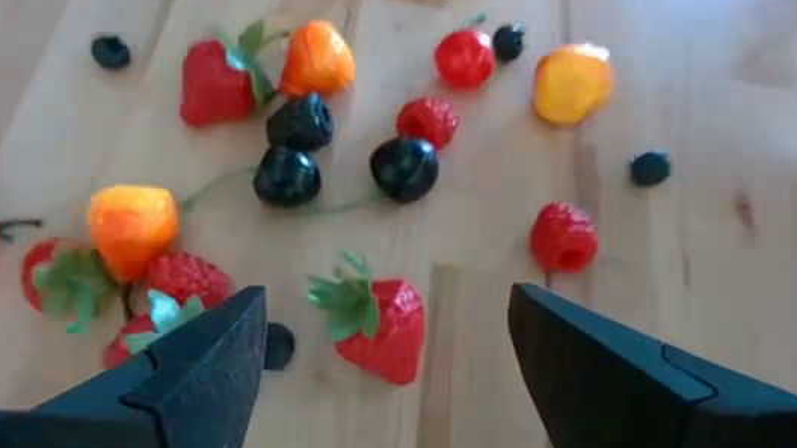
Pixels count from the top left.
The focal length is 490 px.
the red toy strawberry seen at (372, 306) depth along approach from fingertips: 1.3 in
